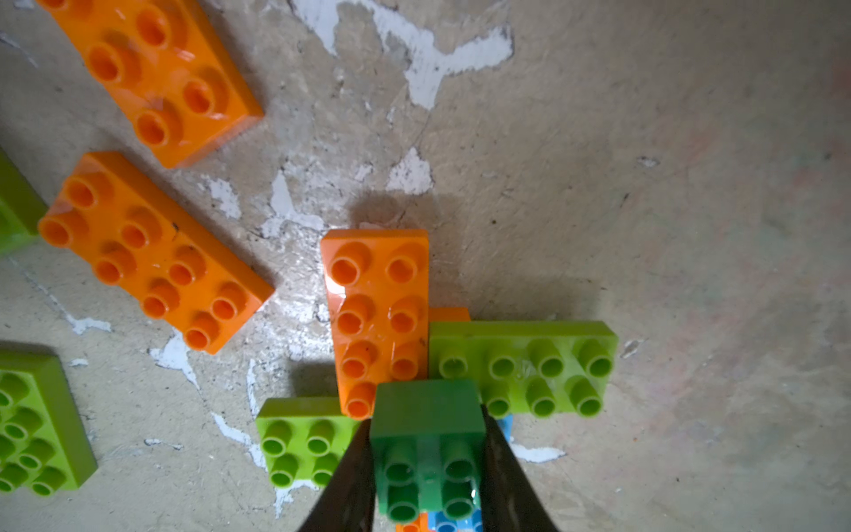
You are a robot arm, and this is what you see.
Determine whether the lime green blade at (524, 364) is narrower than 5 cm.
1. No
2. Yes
2
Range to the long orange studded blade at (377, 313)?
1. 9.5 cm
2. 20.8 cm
1
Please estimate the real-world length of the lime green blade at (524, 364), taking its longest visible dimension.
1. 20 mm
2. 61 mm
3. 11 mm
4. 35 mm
2
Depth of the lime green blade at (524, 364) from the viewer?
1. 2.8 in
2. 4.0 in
2
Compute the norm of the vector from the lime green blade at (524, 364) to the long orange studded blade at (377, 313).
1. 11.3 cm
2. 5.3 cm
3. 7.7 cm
2
